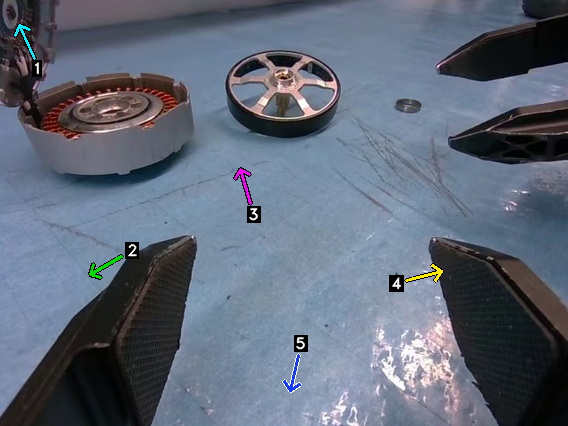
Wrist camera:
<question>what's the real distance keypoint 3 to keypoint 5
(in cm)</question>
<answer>14.7</answer>
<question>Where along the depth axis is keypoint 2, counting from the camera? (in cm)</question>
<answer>16.0</answer>
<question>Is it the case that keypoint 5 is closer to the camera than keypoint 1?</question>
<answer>Yes</answer>
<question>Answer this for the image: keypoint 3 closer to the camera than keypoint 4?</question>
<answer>No</answer>
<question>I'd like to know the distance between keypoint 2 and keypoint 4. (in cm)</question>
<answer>14.7</answer>
